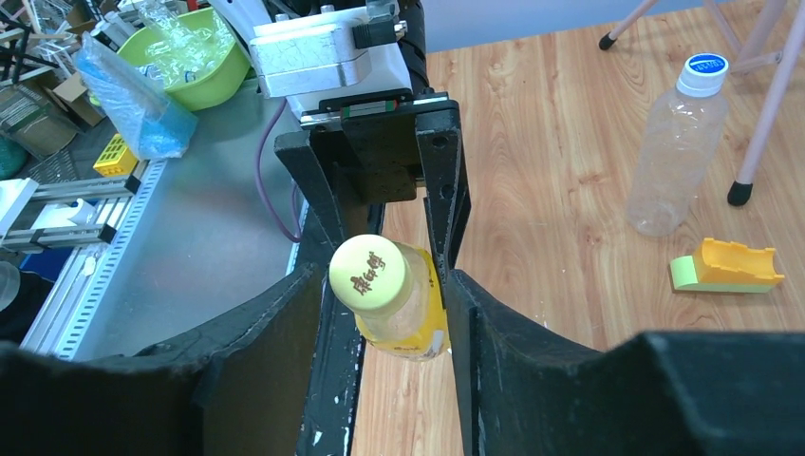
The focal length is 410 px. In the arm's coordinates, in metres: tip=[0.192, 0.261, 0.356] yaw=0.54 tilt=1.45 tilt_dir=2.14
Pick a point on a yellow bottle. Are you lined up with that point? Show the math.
Yellow bottle: at (383, 279)
Where the gripper would land if it went straight down: (382, 275)
Gap right in the picture ≈ 0.000 m
Gap up in the picture ≈ -0.001 m
Picture right, in the arm's axes = (cos(yaw), sin(yaw)) = (cos(0.54), sin(0.54)) = (0.858, 0.514)
Picture up, in the arm's axes = (-sin(yaw), cos(yaw)) = (-0.514, 0.858)
Move = gap right * picture right + gap up * picture up = 0.000 * (0.858, 0.514) + (-0.001) * (-0.514, 0.858) = (0.001, -0.001) m
Goal = tip + move = (0.192, 0.261) + (0.001, -0.001) = (0.193, 0.260) m
Length of the move = sqrt(0.001^2 + (-0.001)^2) = 0.001 m
Lined up (within 0.02 m)? 0.001 < 0.02, so yes
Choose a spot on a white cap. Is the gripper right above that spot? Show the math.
White cap: at (702, 75)
Where the gripper would land if it went straight down: (382, 275)
Gap right in the picture ≈ 0.225 m
Gap up in the picture ≈ 0.208 m
Picture right, in the arm's axes = (cos(yaw), sin(yaw)) = (cos(0.54), sin(0.54)) = (0.858, 0.514)
Picture up, in the arm's axes = (-sin(yaw), cos(yaw)) = (-0.514, 0.858)
Move = gap right * picture right + gap up * picture up = 0.225 * (0.858, 0.514) + 0.208 * (-0.514, 0.858) = (0.086, 0.294) m
Goal = tip + move = (0.192, 0.261) + (0.086, 0.294) = (0.278, 0.555) m
Length of the move = sqrt(0.086^2 + 0.294^2) = 0.306 m
Lined up (within 0.02 m)? 0.306 >= 0.02, so no
